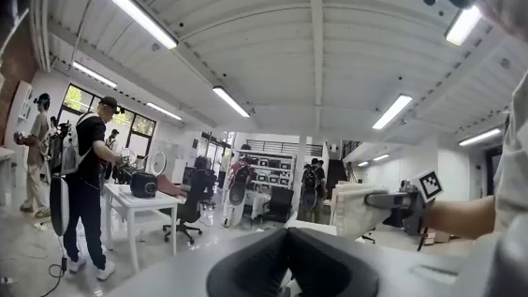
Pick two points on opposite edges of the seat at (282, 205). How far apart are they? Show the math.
Physical size ≈ 50.3 cm
Opposite edges: (268, 202), (291, 207)
Size in pixels = √((291 − 268)² + (207 − 202)²) = 24 px
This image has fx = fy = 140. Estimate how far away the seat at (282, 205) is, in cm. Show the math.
Depth = focal length × physical size ÷ size in pixels = 140 × 50.3 ÷ 24 = 293.4 cm
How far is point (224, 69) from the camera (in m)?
2.121
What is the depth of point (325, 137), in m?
4.178
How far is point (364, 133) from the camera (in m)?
3.850
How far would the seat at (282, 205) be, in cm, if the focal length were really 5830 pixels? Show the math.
Depth = focal length × physical size ÷ size in pixels = 5830 × 50.3 ÷ 24 = 12218.7 cm
